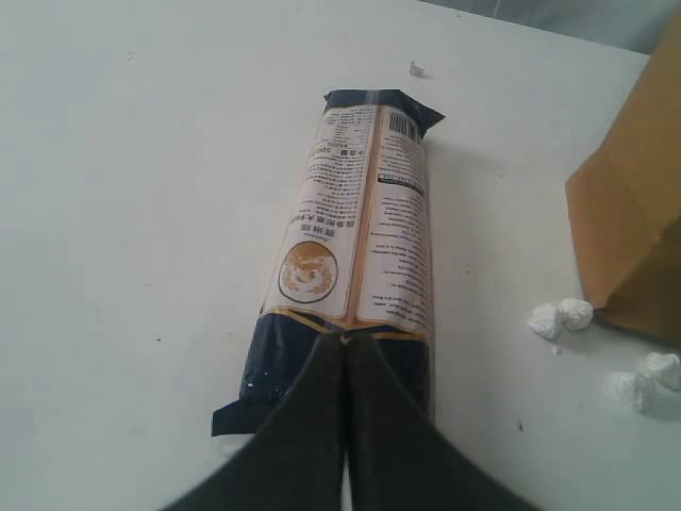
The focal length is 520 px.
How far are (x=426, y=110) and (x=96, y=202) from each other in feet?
0.79

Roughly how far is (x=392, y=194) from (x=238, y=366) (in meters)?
0.14

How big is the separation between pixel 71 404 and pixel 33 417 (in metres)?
0.01

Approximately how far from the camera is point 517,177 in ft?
1.38

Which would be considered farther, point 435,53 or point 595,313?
point 435,53

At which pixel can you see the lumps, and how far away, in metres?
(567, 318), 0.307 metres

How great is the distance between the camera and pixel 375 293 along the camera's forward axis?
0.873 feet

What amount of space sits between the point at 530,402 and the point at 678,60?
20.5 centimetres

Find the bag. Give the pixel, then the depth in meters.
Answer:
(640, 234), 0.287 meters

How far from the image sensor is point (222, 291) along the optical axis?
291mm

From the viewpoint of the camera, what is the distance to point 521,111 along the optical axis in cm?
50.0

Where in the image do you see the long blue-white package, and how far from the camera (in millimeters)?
[355, 234], 295 millimeters

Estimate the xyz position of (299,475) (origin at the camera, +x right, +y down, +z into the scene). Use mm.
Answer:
(-5, 30, 66)

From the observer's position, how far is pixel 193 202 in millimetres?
338

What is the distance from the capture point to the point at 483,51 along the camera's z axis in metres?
0.58

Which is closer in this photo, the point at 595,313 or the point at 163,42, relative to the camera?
the point at 595,313

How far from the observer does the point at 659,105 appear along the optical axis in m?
0.30

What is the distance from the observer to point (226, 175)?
14.26 inches

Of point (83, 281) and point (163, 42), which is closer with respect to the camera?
point (83, 281)

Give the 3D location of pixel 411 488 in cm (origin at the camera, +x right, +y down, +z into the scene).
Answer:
(0.9, 3.0, 6.3)
